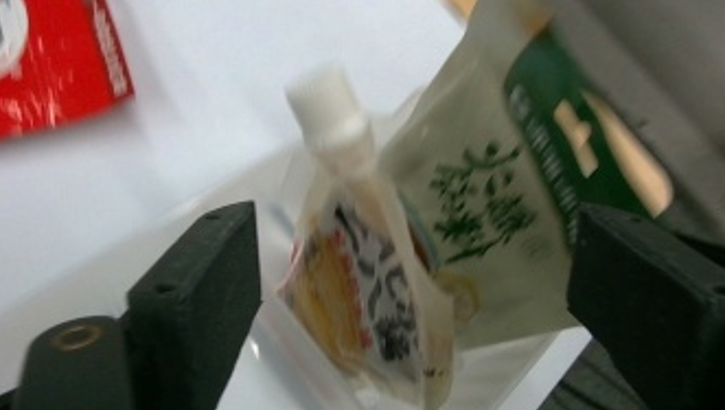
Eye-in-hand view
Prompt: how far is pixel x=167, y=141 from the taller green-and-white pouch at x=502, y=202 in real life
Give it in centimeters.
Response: My estimate is 19.0 cm.

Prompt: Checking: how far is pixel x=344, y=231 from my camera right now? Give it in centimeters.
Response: Roughly 14.7 cm.

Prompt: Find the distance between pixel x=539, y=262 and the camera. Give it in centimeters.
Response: I'd say 19.5 cm.

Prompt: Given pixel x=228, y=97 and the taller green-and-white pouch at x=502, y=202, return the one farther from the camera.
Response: I think pixel x=228, y=97.

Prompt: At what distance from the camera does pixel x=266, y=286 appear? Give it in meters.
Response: Approximately 0.262 m.

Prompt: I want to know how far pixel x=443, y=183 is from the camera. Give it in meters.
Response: About 0.223 m.

